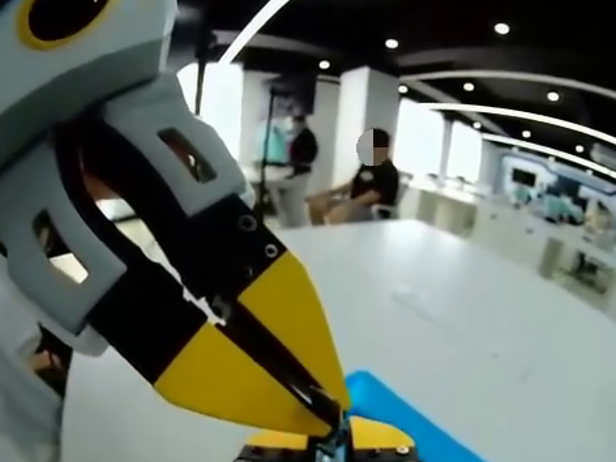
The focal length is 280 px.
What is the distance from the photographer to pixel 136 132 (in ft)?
0.222

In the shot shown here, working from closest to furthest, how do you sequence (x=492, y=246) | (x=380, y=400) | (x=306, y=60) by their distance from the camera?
1. (x=380, y=400)
2. (x=492, y=246)
3. (x=306, y=60)

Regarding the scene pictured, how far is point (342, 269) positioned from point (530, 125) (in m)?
5.769

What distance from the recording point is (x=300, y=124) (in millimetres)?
2202

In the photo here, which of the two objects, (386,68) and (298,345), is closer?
(298,345)

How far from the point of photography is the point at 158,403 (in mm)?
230

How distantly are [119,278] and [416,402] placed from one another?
32.2 centimetres

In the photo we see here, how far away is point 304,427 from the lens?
5.9 cm

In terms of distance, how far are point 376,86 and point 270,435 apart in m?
4.079

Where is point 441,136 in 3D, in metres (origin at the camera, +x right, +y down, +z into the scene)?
(2.459, -1.909, 4.626)

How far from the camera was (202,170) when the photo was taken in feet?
0.254

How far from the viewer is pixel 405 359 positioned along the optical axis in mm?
328

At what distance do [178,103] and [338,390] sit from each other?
10.3 centimetres

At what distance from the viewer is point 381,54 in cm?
306.4

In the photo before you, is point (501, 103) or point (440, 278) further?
point (501, 103)

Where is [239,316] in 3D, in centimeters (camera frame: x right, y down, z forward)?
(-1.8, 2.2, 6.8)

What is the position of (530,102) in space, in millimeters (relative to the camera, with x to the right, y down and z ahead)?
(3398, -2309, 3007)

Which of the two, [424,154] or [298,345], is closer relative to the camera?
[298,345]

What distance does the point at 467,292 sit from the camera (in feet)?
1.742

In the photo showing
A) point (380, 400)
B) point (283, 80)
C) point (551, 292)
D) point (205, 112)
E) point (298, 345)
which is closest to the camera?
point (298, 345)

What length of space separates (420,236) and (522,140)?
5517 mm

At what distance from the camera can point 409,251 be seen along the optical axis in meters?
0.757

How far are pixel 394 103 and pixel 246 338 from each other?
428.4 cm
